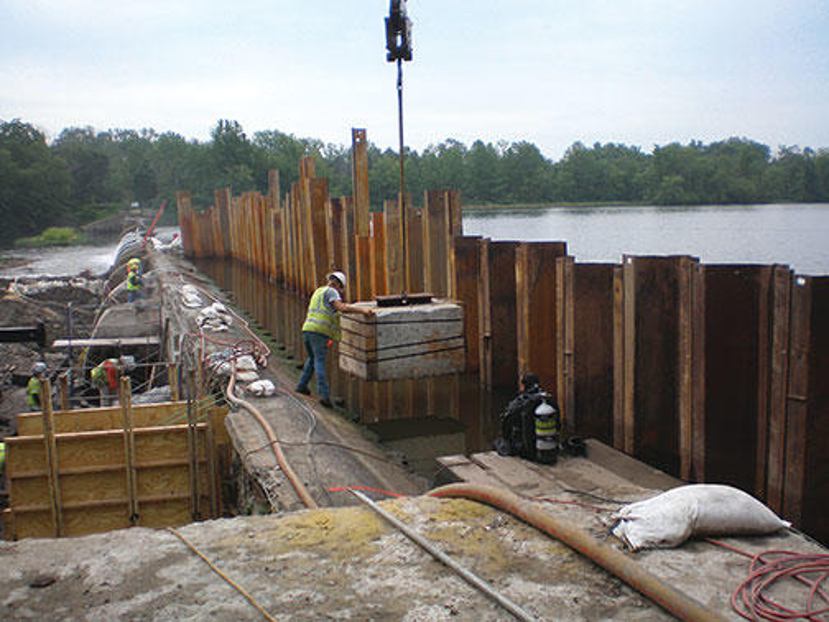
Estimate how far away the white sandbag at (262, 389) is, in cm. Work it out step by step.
Edges: (246, 388), (275, 388)
Physical size ≈ 35.9 cm
Apparent size = 275 - 246 = 29 px
Focal length ≈ 720 px
Depth = focal length * physical size / apparent size = 720 * 35.9 / 29 = 891.3 cm
